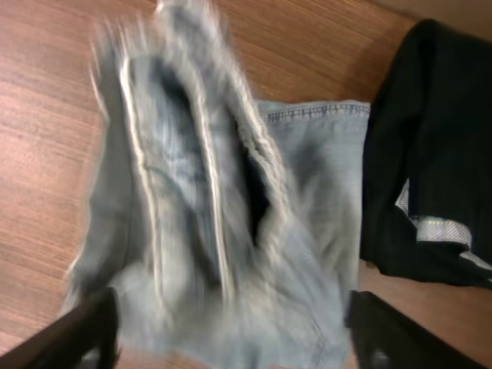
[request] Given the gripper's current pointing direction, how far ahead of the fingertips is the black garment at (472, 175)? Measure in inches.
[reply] 8.8 inches
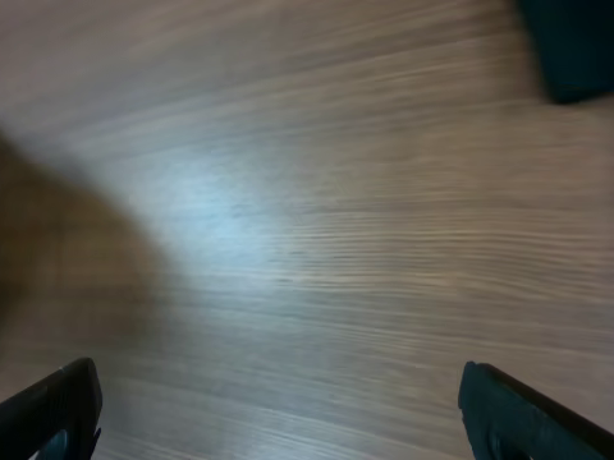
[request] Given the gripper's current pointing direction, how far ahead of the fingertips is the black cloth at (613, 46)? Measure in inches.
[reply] 5.6 inches
